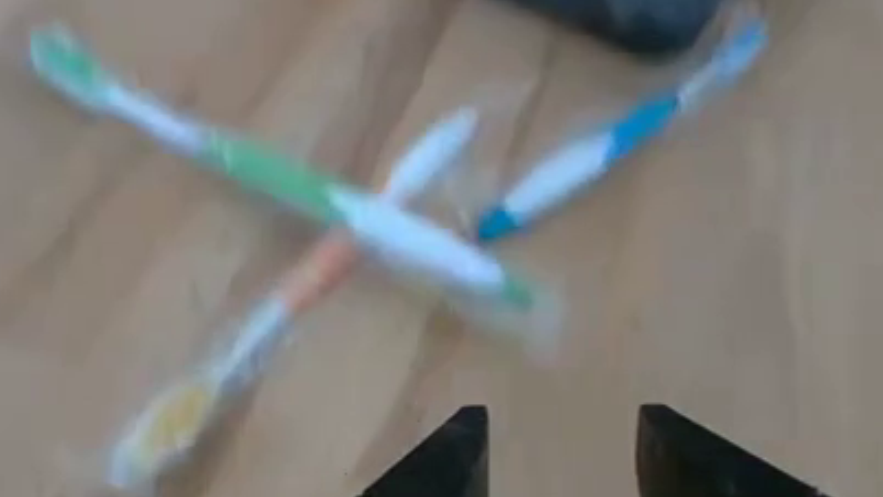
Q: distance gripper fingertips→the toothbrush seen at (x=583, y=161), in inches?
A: 7
